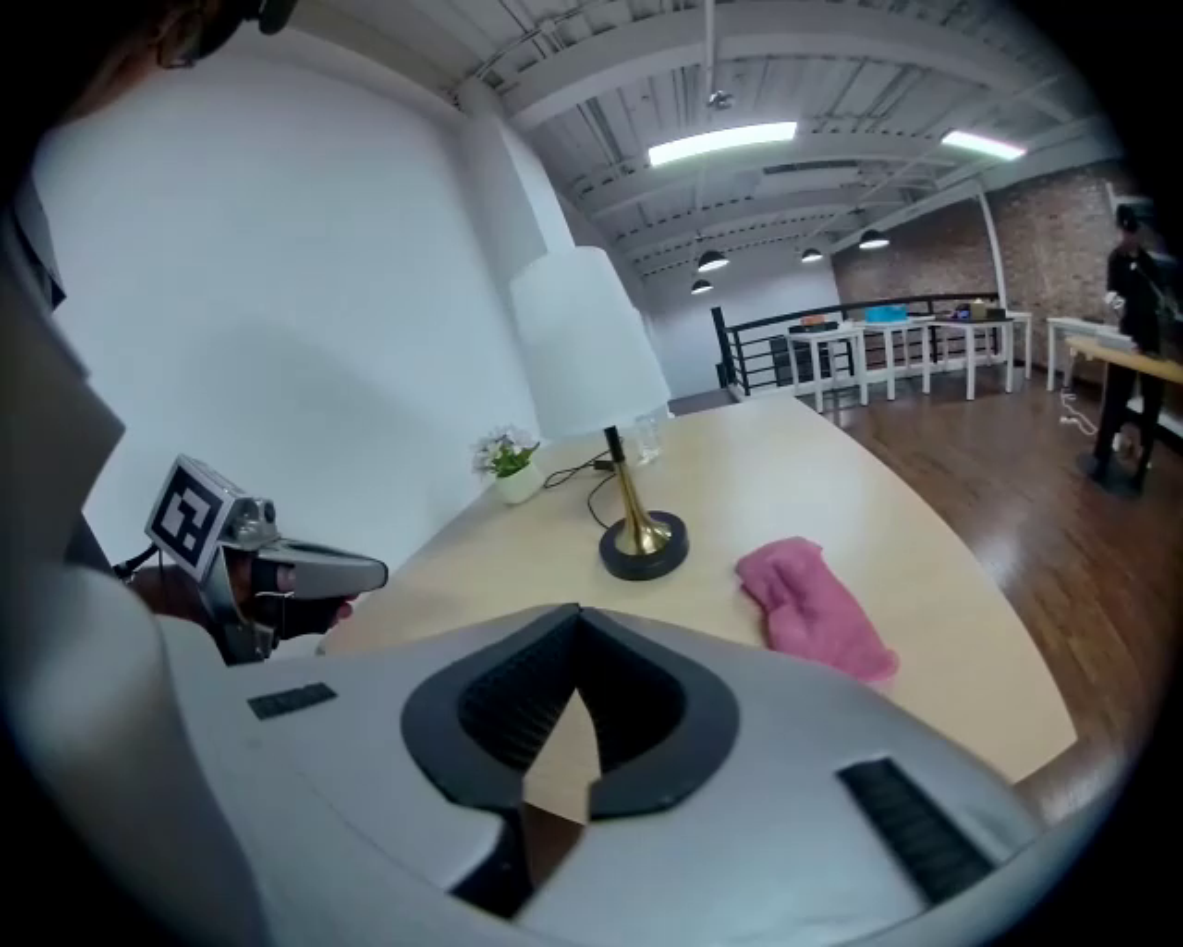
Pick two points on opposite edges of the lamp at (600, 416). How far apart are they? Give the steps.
Real span ≈ 13.0 cm
Endpoints: (547, 437), (668, 390)
Span in the image = √((668 − 547)² + (437 − 390)²) = 130 px
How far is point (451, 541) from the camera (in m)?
0.64
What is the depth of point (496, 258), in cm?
116.4
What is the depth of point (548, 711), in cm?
7.7
